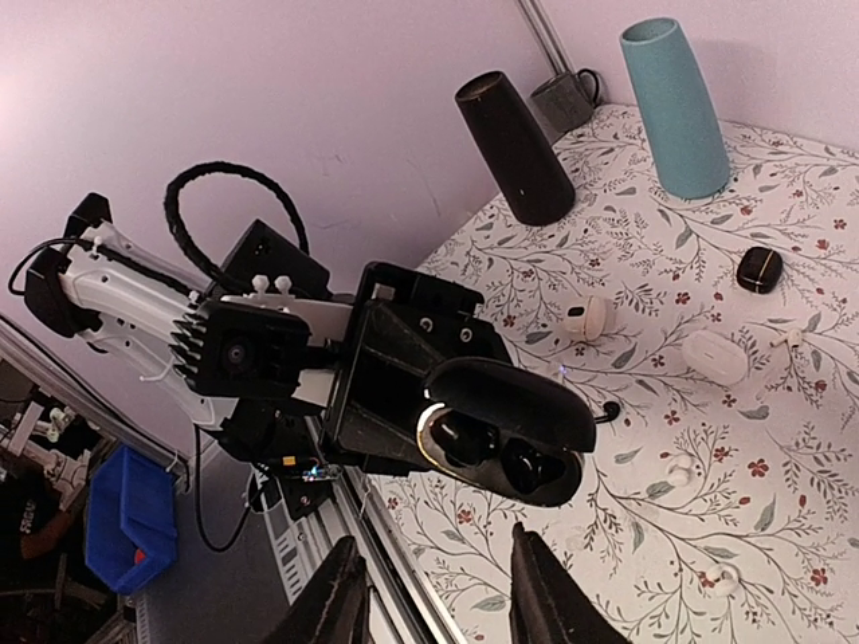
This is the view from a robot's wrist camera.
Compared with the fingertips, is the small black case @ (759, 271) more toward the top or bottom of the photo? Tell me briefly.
The small black case @ (759, 271) is closer to the top edge than the fingertips.

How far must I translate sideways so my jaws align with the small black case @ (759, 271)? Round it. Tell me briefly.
32 centimetres to the right, roughly.

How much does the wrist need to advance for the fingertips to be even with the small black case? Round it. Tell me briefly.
I'd say 29 centimetres.

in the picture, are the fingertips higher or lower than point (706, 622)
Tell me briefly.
In the picture, the fingertips appear higher than point (706, 622).

